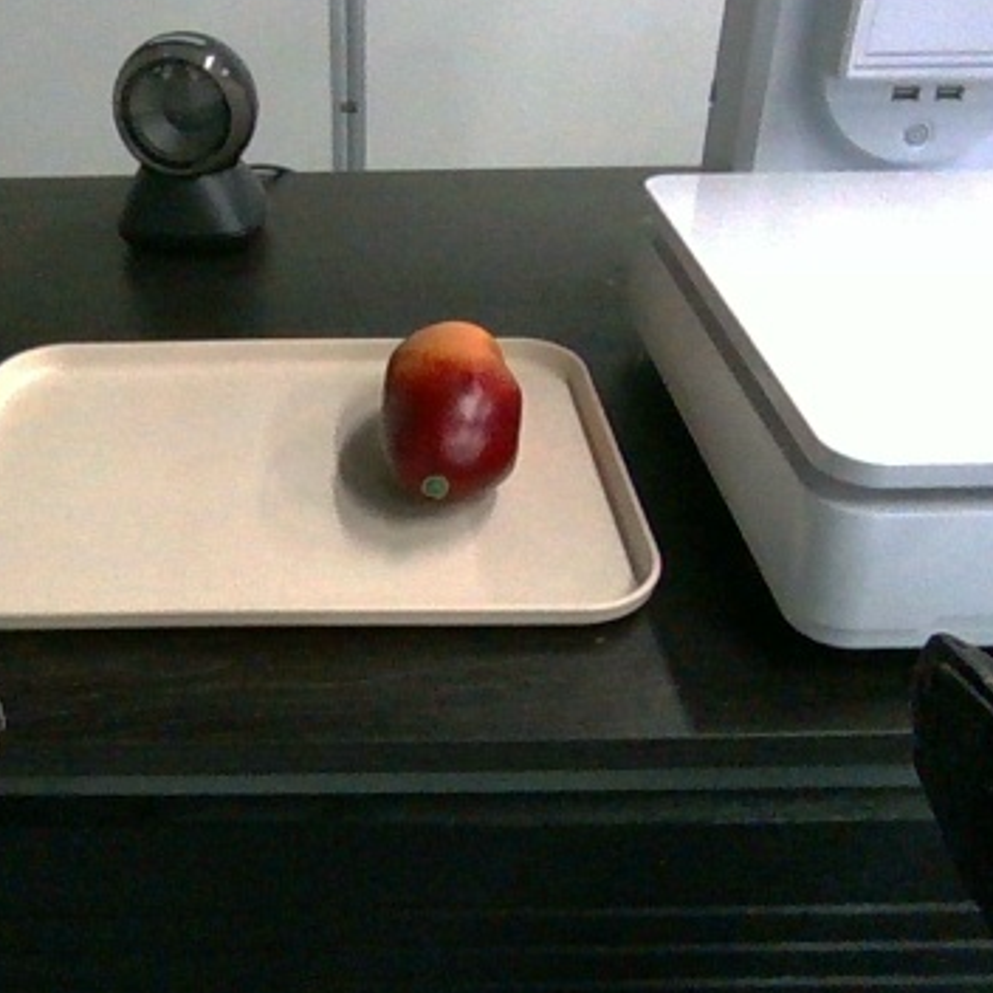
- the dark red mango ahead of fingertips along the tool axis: 13 inches
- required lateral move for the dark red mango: right
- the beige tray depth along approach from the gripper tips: 13 inches
